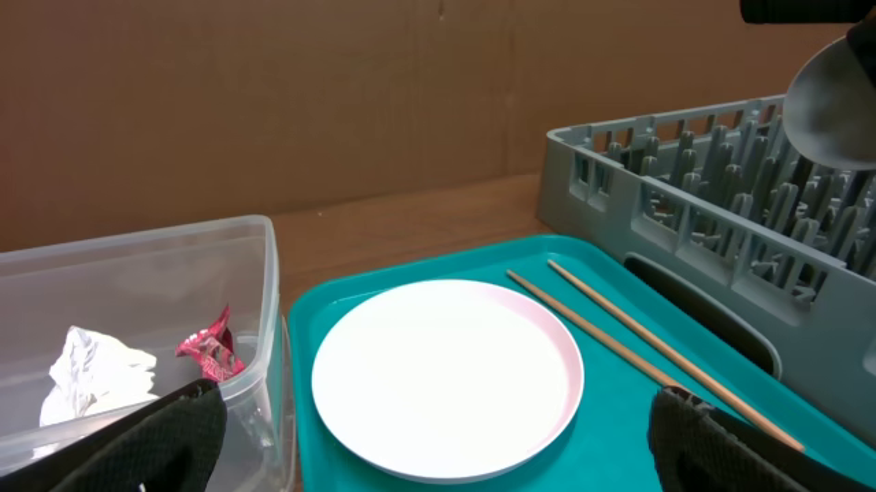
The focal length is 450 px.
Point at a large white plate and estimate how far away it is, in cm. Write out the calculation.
Position in the image: (448, 366)
Opposite edges: (312, 381), (582, 381)
Size in pixels = 582 - 312 = 270 px
Physical size: about 17.7 cm
Depth = focal length * physical size / size in pixels = 450 * 17.7 / 270 = 29.5 cm
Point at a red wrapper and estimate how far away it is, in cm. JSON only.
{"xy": [208, 346], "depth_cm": 29.0}
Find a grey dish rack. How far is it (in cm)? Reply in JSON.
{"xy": [737, 224], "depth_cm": 30.8}
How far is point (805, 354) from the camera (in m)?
0.28
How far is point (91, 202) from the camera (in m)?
0.52
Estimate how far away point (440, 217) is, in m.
0.56
